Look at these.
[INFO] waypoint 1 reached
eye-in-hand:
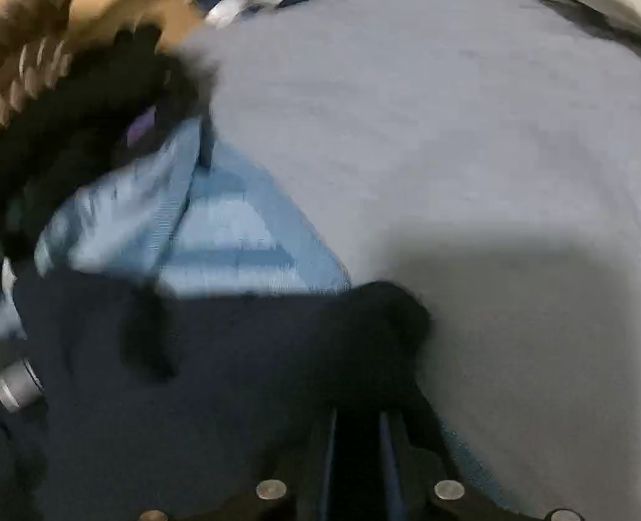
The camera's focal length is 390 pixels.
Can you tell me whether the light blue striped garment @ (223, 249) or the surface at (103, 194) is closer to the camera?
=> the light blue striped garment @ (223, 249)
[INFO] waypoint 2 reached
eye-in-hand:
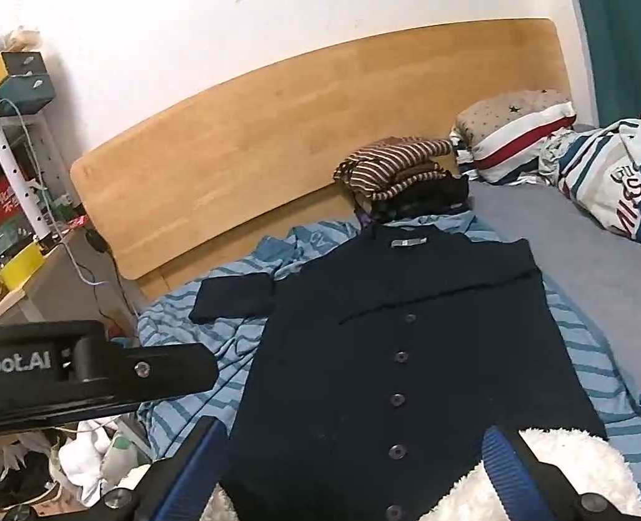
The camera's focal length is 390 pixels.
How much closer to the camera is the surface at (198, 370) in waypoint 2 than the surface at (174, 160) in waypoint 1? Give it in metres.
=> 0.076 m
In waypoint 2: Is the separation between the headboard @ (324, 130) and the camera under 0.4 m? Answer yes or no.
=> no
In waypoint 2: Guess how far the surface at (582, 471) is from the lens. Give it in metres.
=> approximately 0.200 m
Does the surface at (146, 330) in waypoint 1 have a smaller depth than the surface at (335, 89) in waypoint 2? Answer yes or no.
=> yes
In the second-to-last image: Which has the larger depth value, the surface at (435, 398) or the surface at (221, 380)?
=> the surface at (221, 380)
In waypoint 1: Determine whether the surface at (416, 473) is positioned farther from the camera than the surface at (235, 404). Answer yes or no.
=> no
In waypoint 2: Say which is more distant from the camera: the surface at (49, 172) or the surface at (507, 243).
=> the surface at (49, 172)
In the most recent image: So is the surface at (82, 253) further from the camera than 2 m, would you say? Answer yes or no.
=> no
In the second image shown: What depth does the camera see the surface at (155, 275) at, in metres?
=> approximately 0.932 m
